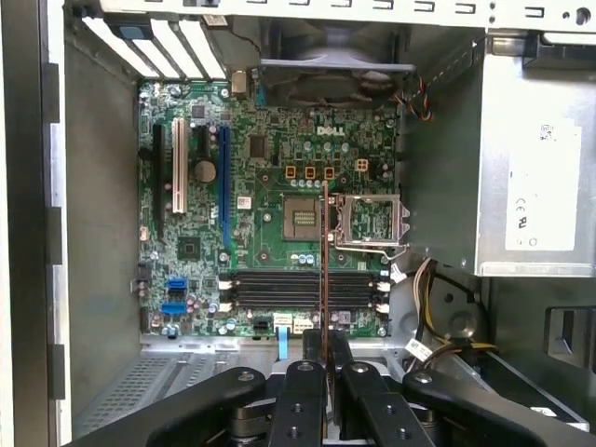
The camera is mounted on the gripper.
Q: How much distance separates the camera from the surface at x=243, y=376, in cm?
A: 10.7 cm
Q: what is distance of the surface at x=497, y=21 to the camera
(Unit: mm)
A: 195 mm
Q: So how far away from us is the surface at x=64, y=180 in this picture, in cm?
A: 20.1 cm
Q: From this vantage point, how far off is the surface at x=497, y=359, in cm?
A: 32.1 cm
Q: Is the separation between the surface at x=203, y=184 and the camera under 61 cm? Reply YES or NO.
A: YES
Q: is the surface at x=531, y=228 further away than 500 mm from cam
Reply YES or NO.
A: NO
